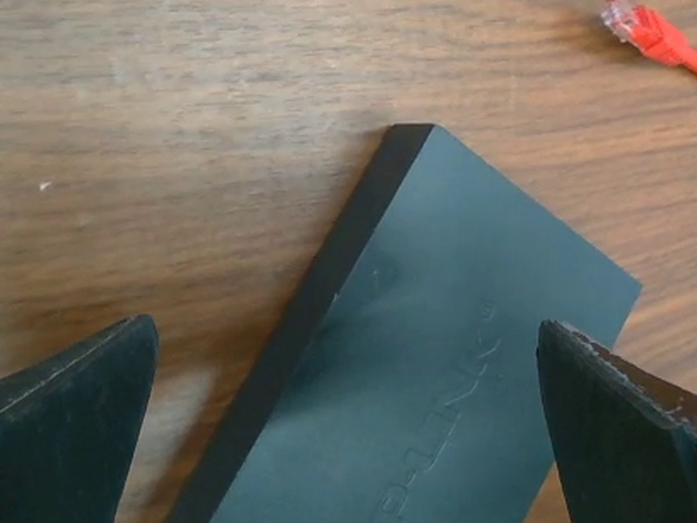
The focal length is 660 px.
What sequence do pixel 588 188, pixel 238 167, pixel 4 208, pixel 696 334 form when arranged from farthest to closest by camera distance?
pixel 696 334 > pixel 588 188 > pixel 238 167 > pixel 4 208

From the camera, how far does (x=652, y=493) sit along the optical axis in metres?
0.09

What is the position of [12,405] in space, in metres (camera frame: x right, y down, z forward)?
(-0.047, 0.020, 0.096)

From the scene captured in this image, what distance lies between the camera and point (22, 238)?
16.4cm

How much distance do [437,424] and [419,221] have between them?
60mm

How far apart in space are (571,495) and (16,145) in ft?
0.48

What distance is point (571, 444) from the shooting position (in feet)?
0.40

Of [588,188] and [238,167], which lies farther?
[588,188]

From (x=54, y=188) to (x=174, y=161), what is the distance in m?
0.03

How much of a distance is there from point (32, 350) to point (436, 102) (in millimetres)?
132

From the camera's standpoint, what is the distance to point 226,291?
186mm

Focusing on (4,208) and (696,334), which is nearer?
(4,208)

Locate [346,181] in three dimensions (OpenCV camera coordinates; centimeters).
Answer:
(0.0, -2.4, 19.5)

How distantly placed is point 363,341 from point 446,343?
0.086 feet

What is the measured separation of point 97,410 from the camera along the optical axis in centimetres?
12.1

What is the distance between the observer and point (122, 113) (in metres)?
0.17

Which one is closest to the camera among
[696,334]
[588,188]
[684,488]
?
[684,488]

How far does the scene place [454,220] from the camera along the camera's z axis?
0.600ft

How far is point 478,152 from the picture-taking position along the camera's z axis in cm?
21.1

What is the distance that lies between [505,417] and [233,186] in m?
0.11

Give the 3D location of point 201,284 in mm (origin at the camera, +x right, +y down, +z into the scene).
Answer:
(-40, 6, 183)

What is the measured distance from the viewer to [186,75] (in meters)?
0.17

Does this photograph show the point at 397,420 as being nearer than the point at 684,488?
No
